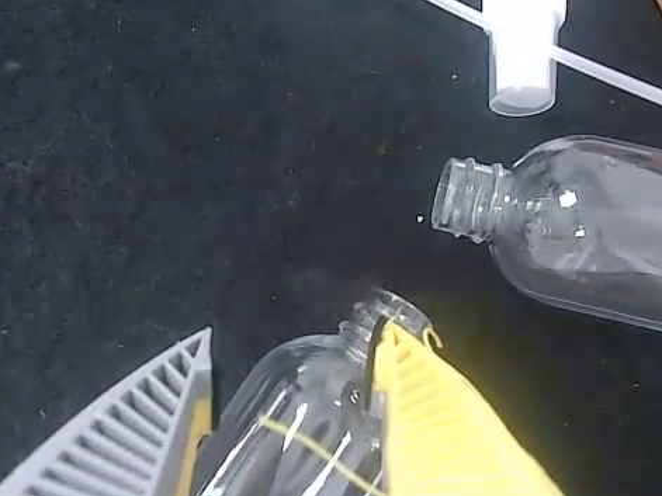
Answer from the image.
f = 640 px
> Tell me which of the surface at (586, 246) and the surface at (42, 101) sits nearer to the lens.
The surface at (586, 246).
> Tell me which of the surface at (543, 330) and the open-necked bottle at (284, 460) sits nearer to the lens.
The open-necked bottle at (284, 460).
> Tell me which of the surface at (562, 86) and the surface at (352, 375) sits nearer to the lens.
The surface at (352, 375).
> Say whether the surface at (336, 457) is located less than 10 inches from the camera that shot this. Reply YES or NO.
YES.
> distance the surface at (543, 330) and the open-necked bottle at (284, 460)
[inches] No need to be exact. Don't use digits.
Three inches.
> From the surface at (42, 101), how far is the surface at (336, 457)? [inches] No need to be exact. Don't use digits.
Five inches.
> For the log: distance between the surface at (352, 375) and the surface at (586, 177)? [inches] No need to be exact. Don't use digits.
Three inches.
